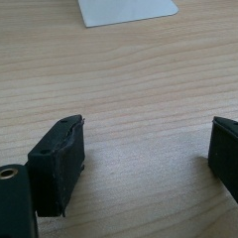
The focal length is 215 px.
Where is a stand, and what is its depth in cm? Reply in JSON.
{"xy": [126, 11], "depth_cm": 18.6}
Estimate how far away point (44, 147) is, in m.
0.07
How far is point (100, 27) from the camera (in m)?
0.17
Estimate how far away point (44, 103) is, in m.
0.13
